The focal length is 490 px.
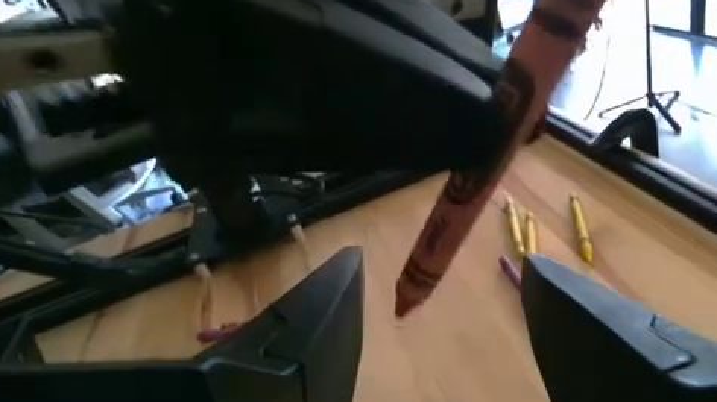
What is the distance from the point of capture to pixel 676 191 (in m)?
0.385

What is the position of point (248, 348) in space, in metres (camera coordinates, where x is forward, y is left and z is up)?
(0.065, 0.014, -0.019)

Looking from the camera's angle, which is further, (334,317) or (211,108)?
(211,108)

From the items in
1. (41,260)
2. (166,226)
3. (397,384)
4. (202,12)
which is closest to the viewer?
(202,12)

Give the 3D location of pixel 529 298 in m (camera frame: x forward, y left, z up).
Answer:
(0.100, -0.036, -0.020)

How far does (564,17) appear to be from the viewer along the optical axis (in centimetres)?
6.7

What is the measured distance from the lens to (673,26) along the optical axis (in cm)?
283.4

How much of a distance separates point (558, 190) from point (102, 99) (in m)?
0.431

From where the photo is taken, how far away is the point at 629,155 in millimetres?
453

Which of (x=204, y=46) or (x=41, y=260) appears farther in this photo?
(x=41, y=260)

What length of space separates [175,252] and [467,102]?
0.536 meters

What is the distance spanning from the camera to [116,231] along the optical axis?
722 millimetres

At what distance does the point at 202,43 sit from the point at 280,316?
61 millimetres

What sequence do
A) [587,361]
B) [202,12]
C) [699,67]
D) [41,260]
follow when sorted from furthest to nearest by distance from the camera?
[699,67], [41,260], [202,12], [587,361]

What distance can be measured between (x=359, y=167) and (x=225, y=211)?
18.29 inches

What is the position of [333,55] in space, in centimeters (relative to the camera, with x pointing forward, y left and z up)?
(8.7, 0.4, 2.6)

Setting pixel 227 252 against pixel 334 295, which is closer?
pixel 334 295

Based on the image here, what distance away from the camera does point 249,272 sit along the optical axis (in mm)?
522

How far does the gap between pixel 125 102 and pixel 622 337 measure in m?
0.115

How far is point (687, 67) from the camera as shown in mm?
2438

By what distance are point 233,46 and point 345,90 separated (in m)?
0.030

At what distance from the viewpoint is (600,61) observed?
2.834 metres

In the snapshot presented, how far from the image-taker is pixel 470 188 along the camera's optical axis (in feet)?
0.285
